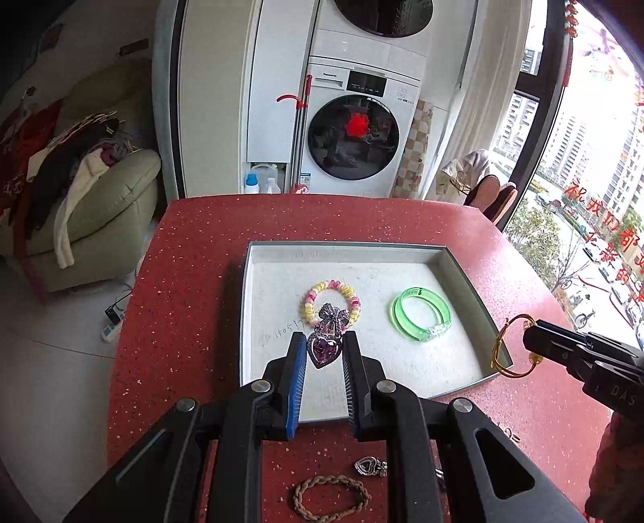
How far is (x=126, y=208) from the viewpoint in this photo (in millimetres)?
618

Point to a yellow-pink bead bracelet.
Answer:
(329,301)

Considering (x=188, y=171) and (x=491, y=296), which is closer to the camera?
(x=491, y=296)

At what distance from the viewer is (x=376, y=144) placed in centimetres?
119.8

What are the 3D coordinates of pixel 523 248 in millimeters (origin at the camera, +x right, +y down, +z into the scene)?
(3602, -475, 3410)

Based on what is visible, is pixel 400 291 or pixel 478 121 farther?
pixel 478 121

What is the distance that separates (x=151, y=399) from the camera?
17.6 cm

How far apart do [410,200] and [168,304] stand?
1.704 feet

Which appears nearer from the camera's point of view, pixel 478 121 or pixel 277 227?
pixel 277 227

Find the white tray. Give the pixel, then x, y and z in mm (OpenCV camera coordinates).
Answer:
(345, 246), at (28, -37, 326)

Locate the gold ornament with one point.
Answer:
(508, 350)

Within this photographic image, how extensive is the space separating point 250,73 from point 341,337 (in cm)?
126.8

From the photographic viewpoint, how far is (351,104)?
3.349ft

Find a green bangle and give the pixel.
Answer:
(420, 314)

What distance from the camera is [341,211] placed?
452mm

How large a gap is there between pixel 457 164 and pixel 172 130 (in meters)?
1.291

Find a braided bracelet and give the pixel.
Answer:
(329,497)

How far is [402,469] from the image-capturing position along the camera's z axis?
0.148ft

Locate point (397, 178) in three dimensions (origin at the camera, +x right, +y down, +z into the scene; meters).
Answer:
(0.458, -0.610, 1.432)

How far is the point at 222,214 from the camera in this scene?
15.58 inches

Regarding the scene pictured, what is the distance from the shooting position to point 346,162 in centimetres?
125.6

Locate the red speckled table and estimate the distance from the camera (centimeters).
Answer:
(181, 282), 28.3 centimeters

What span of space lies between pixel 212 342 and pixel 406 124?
4.551 ft
